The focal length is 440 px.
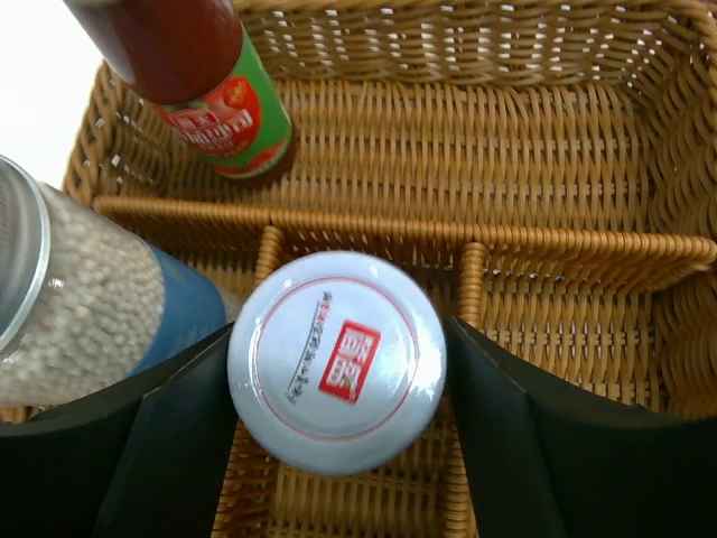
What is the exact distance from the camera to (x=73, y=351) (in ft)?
0.358

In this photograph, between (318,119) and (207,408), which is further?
(318,119)

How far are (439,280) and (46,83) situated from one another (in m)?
0.308

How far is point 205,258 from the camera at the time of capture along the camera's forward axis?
239 millimetres

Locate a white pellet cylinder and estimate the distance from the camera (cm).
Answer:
(78, 303), 10.6 cm

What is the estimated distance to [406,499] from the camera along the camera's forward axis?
0.194 m

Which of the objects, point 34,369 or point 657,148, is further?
point 657,148

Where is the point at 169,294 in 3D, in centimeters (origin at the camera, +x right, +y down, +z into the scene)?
(-6.1, 0.7, 14.1)

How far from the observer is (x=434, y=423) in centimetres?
20.2

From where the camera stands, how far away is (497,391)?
3.61 inches

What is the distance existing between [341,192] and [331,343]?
14.3 cm

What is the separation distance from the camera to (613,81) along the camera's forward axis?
229 mm

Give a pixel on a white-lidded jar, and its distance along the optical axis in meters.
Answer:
[336, 361], 0.112 meters

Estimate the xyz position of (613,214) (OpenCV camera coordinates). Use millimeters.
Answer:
(126, -29, 218)

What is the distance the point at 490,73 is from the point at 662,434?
0.770ft

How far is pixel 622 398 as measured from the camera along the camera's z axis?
7.55 inches

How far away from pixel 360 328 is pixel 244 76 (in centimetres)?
12.3

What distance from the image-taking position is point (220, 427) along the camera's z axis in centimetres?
11.8

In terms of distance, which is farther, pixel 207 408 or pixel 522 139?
pixel 522 139
